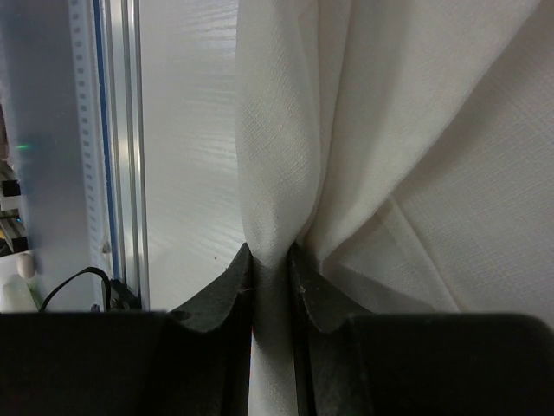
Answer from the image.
Which lies at the greater depth: pixel column 361, row 259 or pixel column 192, row 183? Pixel column 192, row 183.
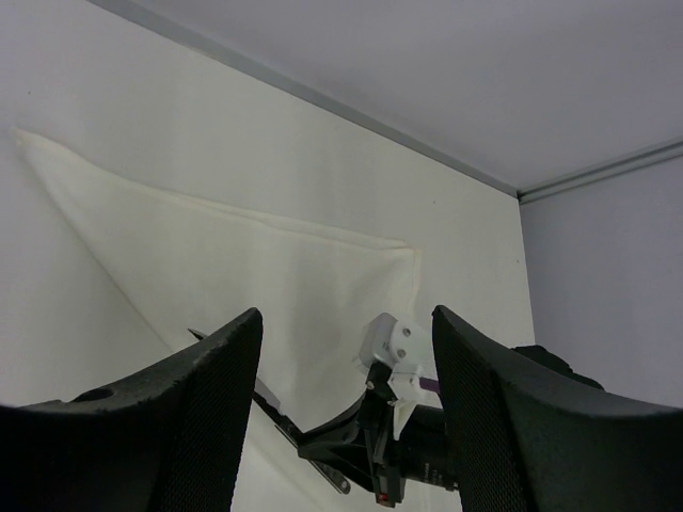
Which lies at the greater depth: pixel column 229, row 454 or pixel column 190, row 334? Pixel column 190, row 334.
